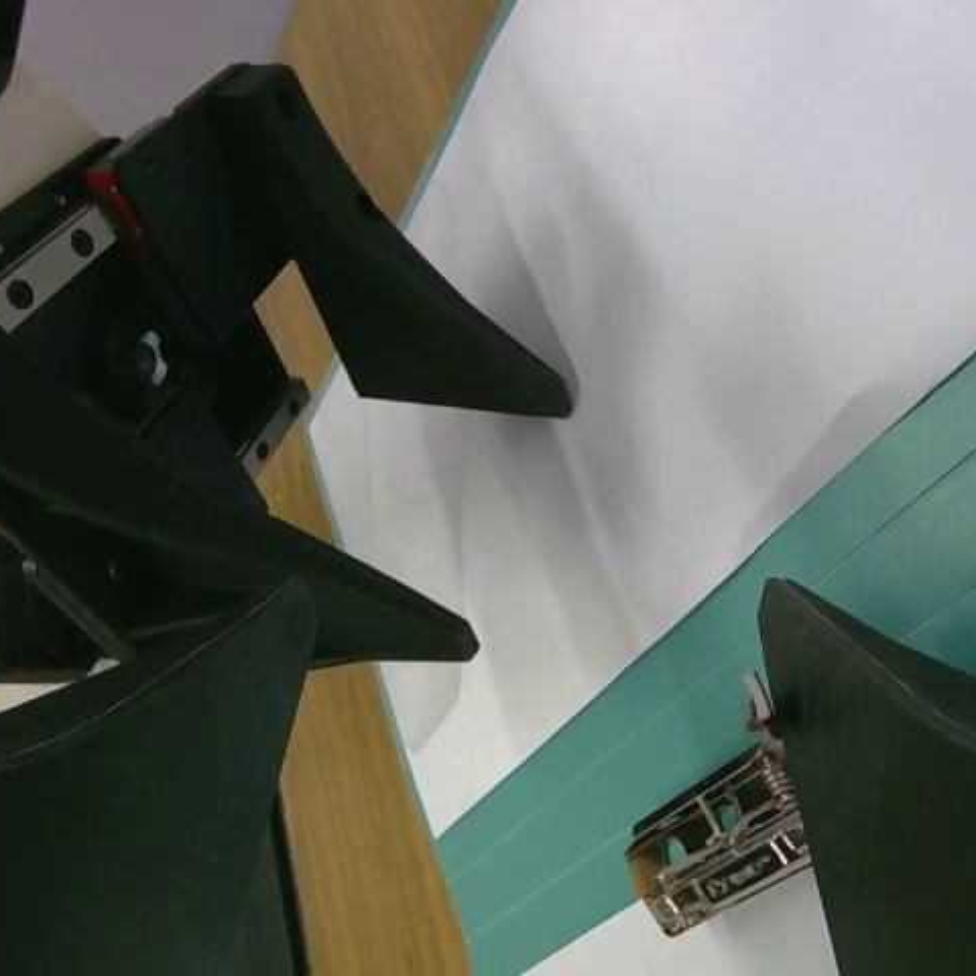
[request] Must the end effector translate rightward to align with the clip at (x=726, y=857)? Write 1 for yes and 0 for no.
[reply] 1
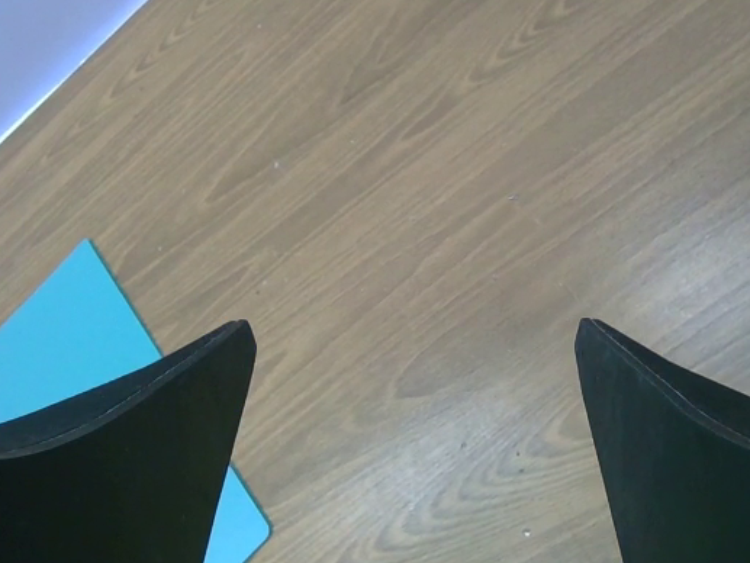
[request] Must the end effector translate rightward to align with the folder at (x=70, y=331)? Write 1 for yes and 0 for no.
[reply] 0
